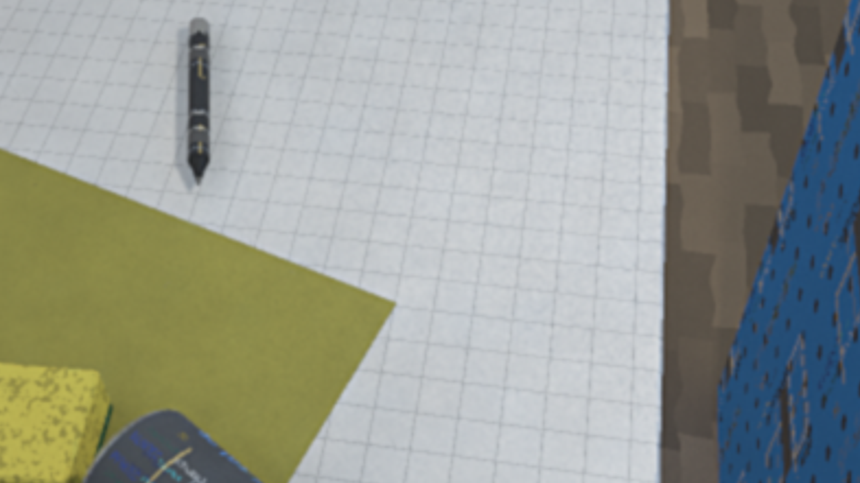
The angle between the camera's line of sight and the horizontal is 51 degrees.
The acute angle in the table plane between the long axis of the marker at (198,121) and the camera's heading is 7 degrees.
